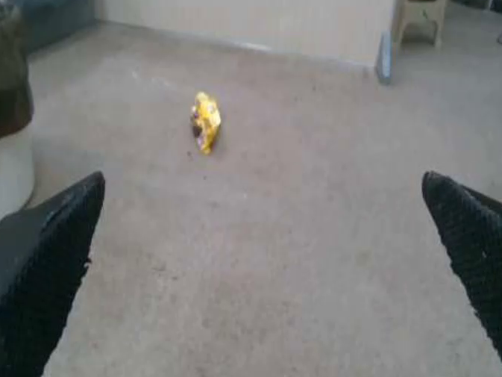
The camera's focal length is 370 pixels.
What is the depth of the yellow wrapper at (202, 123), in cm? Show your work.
Actual size: about 7.6 cm
Edge pixels: (191, 123), (220, 123)
Apparent size = 220 - 191 = 29 px
Distance = focal length * actual size / apparent size = 370 * 7.6 / 29 = 97.0 cm
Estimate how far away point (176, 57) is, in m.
1.363
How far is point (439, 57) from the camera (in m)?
1.600
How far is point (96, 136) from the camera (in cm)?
88.9
